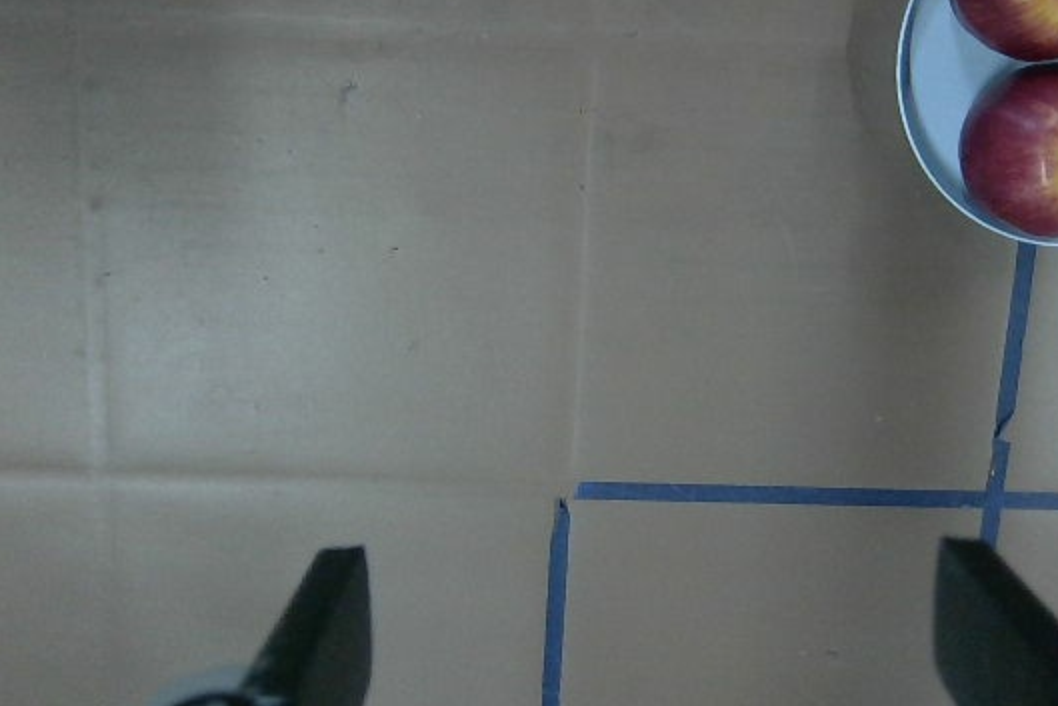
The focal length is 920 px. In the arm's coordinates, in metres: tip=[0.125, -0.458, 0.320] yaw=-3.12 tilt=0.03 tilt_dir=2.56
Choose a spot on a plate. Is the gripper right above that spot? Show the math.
Plate: pixel (945, 65)
Where the gripper would land: (588, 275)
Offset right in the image ≈ 0.178 m
Offset up in the image ≈ 0.104 m
Image right, in the arm's axes = (cos(yaw), sin(yaw)) = (cos(-3.12), sin(-3.12)) = (-1.000, -0.022)
Image up, in the arm's axes = (-sin(yaw), cos(yaw)) = (0.022, -1.000)
Move = offset right × image right + offset up × image up = 0.178 × (-1.000, -0.022) + 0.104 × (0.022, -1.000) = (-0.176, -0.108) m
Target = tip + move = (0.125, -0.458) + (-0.176, -0.108) = (-0.051, -0.566) m
Distance to move = √((-0.176)² + (-0.108)²) = 0.206 m
Lined up (within 0.02 m)? 0.206 ≥ 0.02, so no
